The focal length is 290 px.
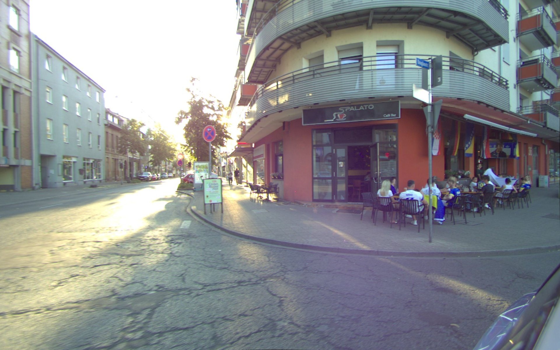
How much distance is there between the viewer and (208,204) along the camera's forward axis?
1322cm

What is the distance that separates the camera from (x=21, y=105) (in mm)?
24281

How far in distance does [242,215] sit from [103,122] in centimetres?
4194

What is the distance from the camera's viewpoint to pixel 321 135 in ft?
64.6

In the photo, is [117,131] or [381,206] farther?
[117,131]

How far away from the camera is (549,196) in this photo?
15.0m

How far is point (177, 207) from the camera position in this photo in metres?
12.7

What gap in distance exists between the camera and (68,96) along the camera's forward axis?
32.2 metres

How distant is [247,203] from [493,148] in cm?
1319

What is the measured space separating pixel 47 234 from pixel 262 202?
7824mm

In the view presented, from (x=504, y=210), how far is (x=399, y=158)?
432cm

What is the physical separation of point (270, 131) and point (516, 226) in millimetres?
12547

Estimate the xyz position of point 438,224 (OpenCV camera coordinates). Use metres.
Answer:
(4.50, 1.40, 8.00)

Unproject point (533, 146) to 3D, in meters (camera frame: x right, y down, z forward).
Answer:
(17.65, -1.65, 19.89)

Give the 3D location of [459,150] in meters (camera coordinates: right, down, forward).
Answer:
(8.62, -0.95, 13.64)

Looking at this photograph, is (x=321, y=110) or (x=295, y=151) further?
(x=295, y=151)

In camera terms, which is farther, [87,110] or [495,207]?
[87,110]

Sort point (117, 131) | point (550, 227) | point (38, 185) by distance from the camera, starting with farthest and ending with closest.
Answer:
point (117, 131), point (38, 185), point (550, 227)

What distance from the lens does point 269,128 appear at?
16523 mm

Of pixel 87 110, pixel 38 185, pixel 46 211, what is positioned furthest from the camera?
pixel 87 110

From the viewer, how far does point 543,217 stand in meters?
9.64

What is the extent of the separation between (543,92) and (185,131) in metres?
29.4

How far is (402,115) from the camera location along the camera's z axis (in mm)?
11055
